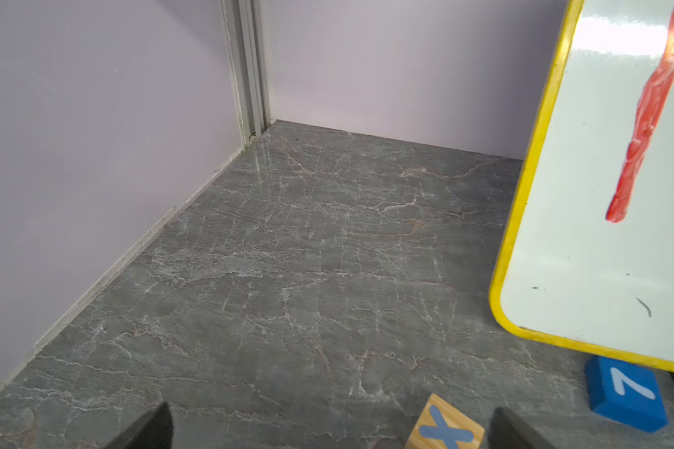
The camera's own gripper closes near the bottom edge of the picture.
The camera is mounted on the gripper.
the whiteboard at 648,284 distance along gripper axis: 3.5 inches.
